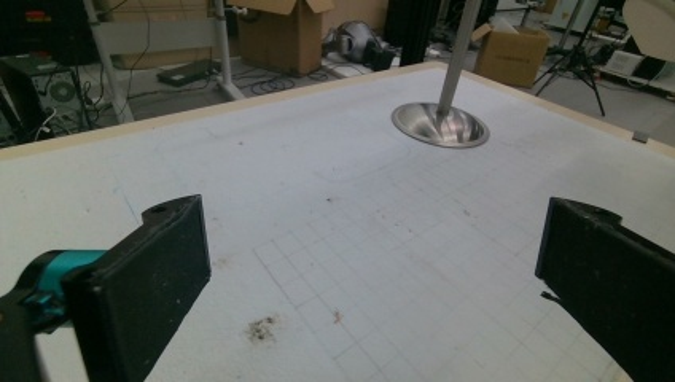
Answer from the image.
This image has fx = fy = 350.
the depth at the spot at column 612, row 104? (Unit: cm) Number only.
258.3
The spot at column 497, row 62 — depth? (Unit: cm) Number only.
262.8
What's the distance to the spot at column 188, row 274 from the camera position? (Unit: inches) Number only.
2.9
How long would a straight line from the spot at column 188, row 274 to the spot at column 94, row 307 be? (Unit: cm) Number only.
2.5
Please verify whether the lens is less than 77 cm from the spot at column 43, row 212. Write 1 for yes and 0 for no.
1
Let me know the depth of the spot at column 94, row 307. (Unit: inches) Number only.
2.0
